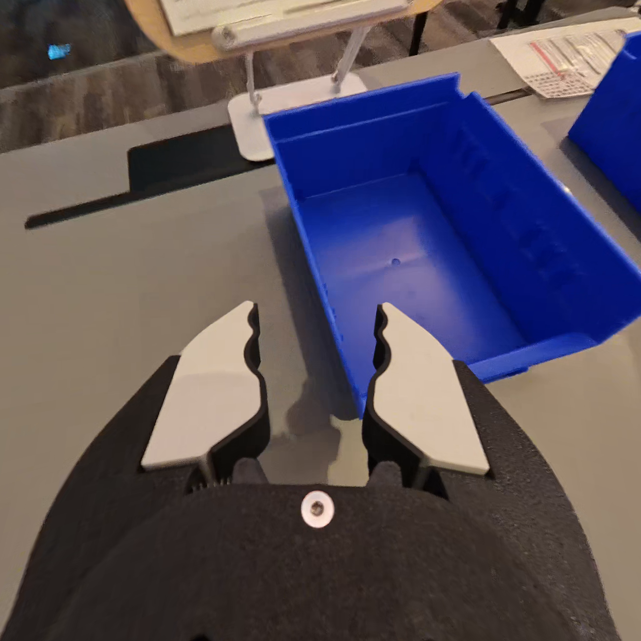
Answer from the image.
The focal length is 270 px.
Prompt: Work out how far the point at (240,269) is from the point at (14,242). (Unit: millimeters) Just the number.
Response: 304

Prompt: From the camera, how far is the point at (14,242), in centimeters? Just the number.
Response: 34.6

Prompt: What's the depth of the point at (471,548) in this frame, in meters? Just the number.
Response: 0.045

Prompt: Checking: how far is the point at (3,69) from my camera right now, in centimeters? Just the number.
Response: 197.4

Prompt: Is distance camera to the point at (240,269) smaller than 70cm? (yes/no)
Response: Yes

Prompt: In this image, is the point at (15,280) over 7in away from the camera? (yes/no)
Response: Yes

